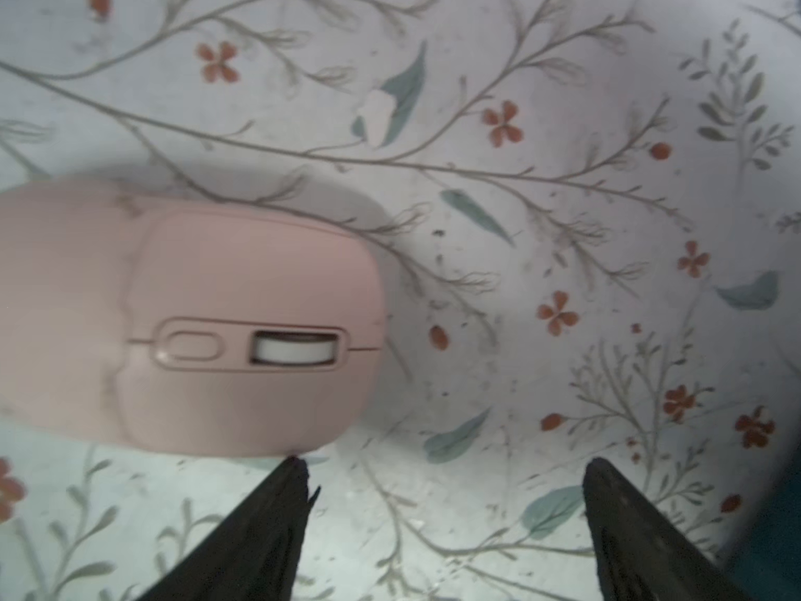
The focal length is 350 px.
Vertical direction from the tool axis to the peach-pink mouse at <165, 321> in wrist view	Up.
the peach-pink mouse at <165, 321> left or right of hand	Left.
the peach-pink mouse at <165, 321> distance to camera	0.078 m.
